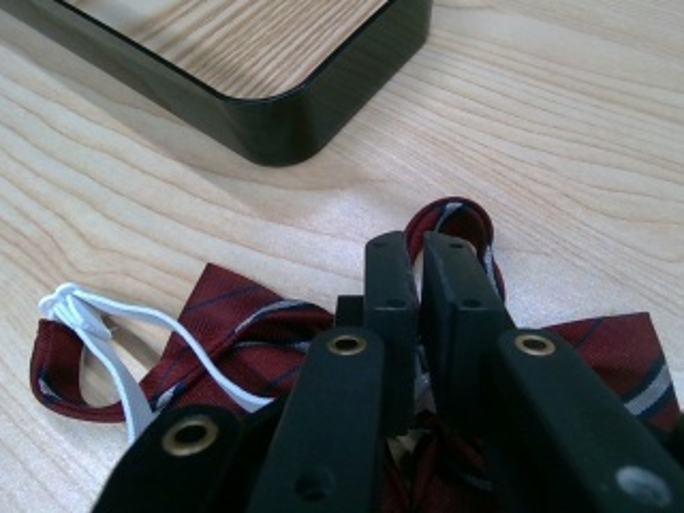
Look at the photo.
Of the spot at pixel (509, 178) and the spot at pixel (204, 37), the more remote from the camera is the spot at pixel (204, 37).
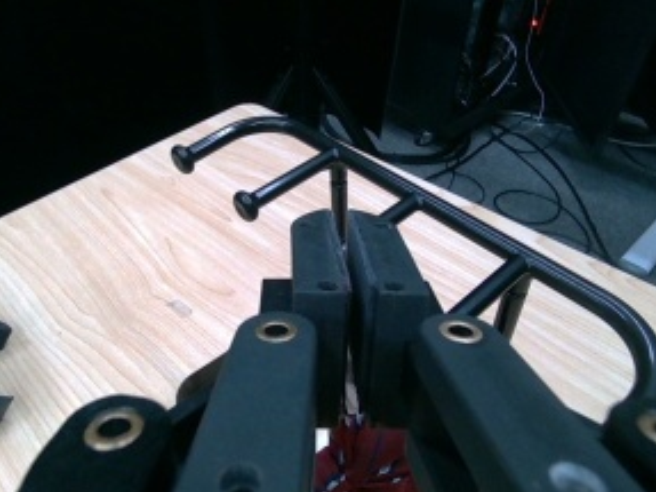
Of the spot at pixel (382, 271) and the spot at pixel (53, 108), the more remote from the camera is the spot at pixel (53, 108).
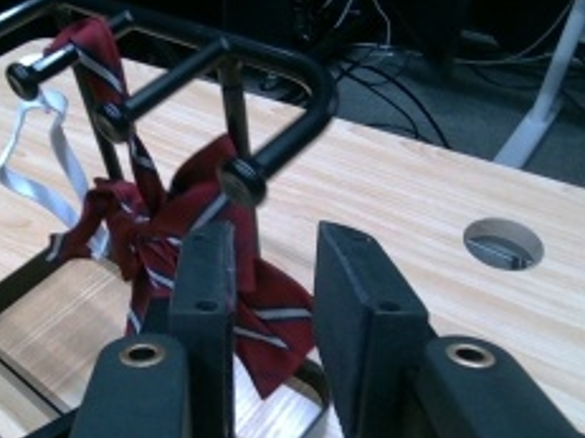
Of the spot at pixel (434, 398) and the spot at pixel (327, 49), the more remote from the camera is the spot at pixel (327, 49).
